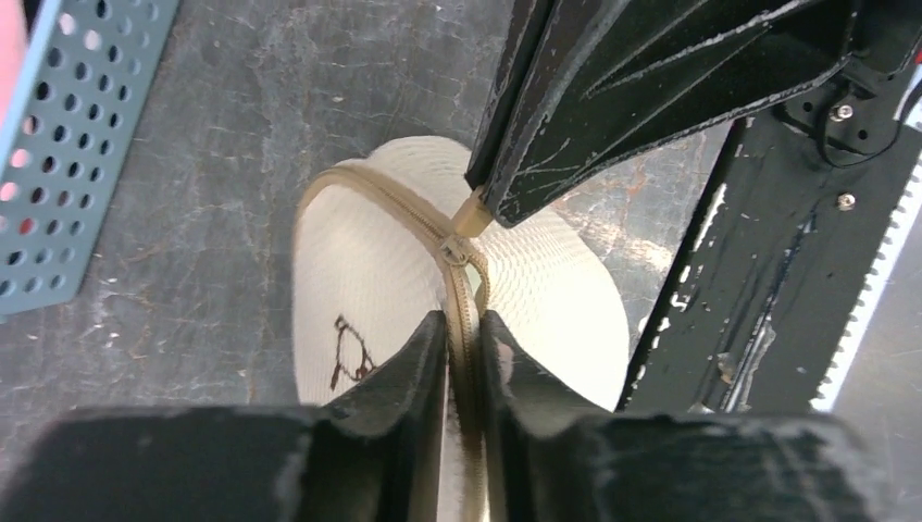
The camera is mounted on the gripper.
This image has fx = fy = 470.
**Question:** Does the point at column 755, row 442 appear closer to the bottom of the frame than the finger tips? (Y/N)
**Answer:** Y.

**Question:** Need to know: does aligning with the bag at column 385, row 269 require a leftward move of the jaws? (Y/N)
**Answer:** Y

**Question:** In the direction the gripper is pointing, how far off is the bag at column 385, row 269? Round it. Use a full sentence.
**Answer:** Along the gripper's pointing direction, the bag at column 385, row 269 lies ahead of the fingertips by 2 centimetres.

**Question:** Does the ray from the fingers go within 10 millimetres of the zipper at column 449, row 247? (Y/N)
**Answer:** N

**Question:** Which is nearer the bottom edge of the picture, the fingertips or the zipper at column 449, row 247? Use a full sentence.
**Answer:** The fingertips are closer to the bottom edge than the zipper at column 449, row 247.

